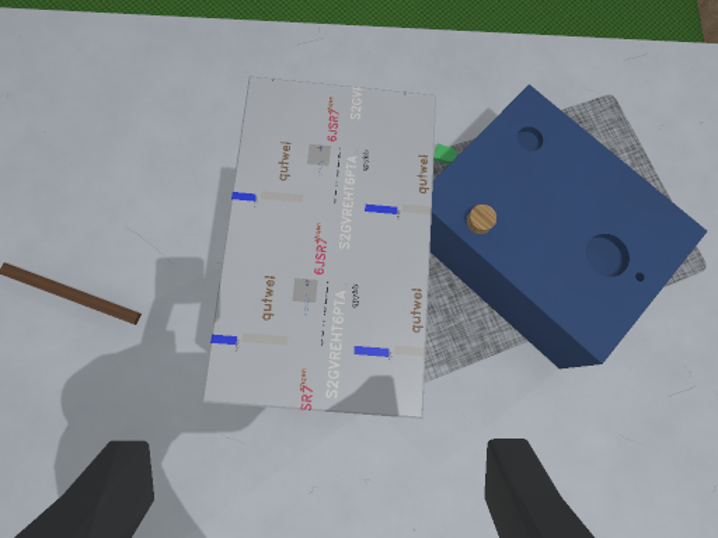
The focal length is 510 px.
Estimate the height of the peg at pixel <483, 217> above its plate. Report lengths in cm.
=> 1.1 cm
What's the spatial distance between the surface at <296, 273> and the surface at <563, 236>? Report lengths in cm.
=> 28.0 cm
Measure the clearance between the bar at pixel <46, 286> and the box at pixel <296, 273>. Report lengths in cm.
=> 12.3 cm
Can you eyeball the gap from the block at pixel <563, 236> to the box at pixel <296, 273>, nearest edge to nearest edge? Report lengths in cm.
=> 2.5 cm
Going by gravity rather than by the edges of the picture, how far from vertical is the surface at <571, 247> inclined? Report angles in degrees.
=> 90°
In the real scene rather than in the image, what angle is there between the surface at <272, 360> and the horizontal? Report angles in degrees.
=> 0°
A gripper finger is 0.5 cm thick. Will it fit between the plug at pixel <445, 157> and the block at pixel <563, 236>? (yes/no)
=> Yes
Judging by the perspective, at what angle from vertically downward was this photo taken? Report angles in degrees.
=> 14°
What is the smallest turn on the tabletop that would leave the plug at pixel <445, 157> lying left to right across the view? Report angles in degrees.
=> 17°
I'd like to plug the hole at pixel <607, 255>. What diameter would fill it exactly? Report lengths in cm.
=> 3.7 cm
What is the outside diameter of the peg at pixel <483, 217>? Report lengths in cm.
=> 2.2 cm
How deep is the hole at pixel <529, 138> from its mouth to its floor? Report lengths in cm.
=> 0.8 cm
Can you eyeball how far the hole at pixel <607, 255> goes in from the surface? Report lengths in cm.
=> 1.0 cm
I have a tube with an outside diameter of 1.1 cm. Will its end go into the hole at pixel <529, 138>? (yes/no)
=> Yes
